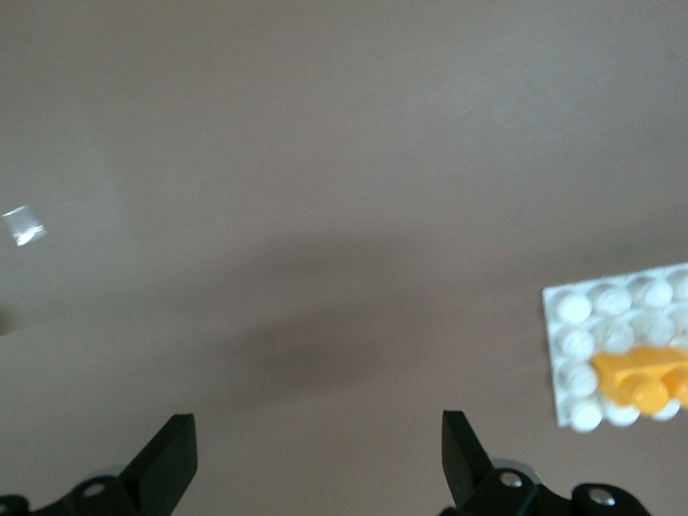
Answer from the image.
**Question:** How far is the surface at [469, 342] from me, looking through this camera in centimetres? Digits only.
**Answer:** 36.5

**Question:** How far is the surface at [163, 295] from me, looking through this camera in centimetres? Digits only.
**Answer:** 37.2

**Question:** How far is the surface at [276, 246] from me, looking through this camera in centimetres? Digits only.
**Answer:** 35.8

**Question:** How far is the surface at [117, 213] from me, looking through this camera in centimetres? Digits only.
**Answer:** 36.0

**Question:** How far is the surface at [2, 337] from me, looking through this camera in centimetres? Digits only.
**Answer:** 38.9

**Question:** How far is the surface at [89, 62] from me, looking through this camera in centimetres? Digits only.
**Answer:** 33.7

